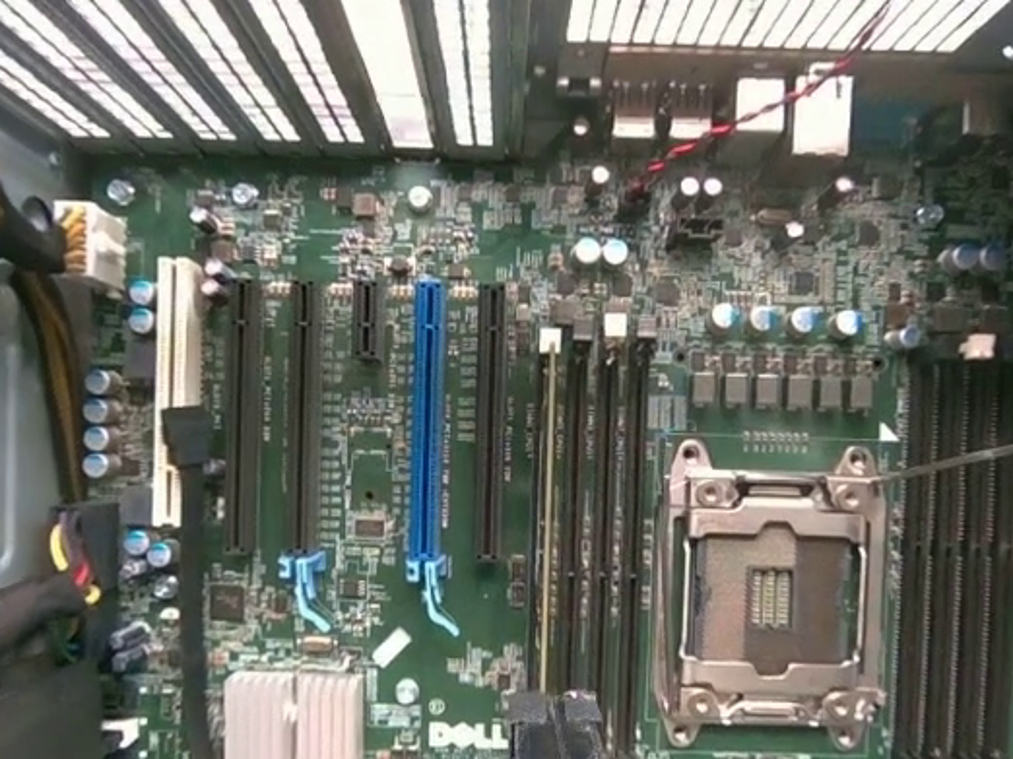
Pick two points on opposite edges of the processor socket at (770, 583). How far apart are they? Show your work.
Real size: about 8.4 cm
Edges: (767, 725), (773, 473)
Apparent size = sqrt((773 - 767)^2 + (725 - 473)^2) = 252 px
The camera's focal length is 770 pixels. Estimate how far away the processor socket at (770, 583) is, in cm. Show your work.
Distance = focal length * real size / apparent size = 770 * 8.4 / 252 = 25.7 cm
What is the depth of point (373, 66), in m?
0.195
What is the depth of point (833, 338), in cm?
25.4
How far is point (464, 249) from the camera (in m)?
0.254
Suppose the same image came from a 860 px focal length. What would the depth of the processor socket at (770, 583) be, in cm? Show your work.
Distance = focal length * real size / apparent size = 860 * 8.4 / 252 = 28.7 cm
